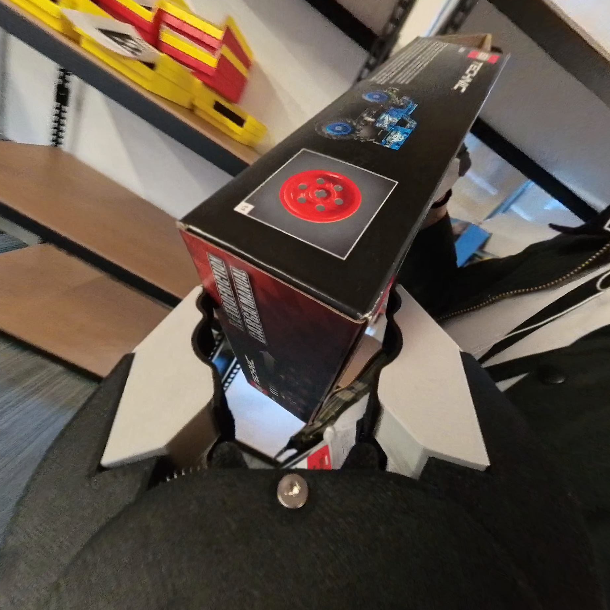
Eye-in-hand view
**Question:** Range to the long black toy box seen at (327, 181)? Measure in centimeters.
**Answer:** Roughly 10.3cm

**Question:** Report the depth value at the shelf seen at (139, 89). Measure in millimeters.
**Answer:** Roughly 706mm

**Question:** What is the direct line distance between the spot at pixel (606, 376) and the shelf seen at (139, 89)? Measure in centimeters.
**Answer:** Roughly 104.9cm

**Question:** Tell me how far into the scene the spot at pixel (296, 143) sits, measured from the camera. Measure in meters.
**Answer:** Roughly 0.118m

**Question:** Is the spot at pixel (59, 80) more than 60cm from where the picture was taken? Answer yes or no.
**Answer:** Yes

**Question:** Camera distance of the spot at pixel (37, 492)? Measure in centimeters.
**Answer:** Roughly 5.3cm

